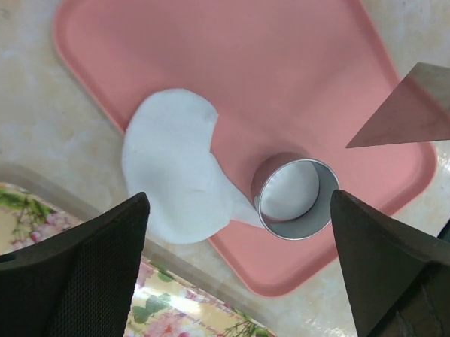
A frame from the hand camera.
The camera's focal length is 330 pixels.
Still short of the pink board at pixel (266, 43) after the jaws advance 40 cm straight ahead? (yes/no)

no

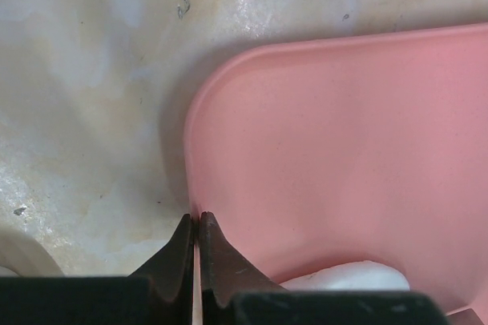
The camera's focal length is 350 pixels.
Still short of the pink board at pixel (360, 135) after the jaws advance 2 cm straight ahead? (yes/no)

yes

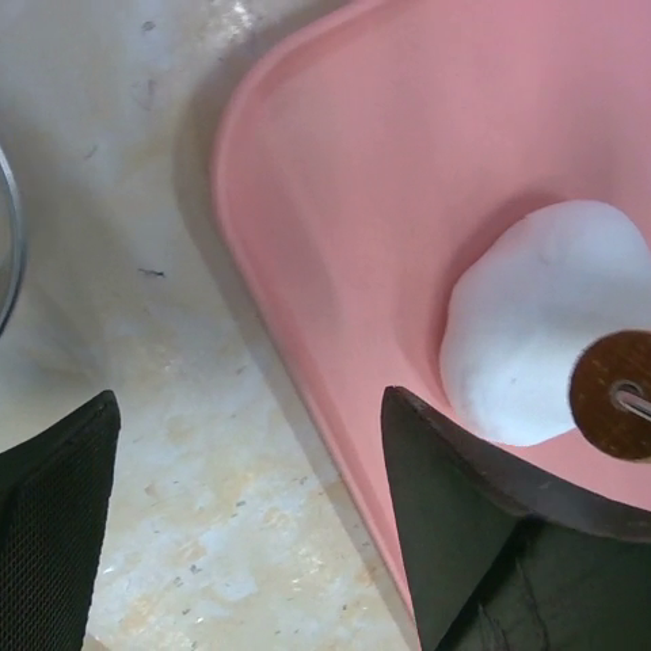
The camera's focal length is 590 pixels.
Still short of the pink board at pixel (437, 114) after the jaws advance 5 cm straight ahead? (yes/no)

yes

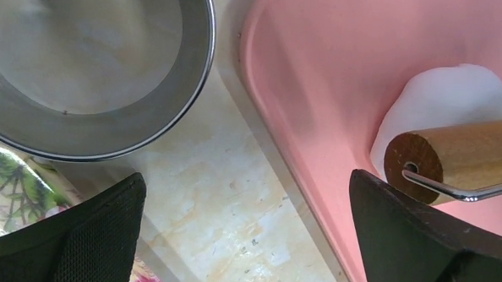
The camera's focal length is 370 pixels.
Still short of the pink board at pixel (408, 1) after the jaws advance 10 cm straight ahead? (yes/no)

no

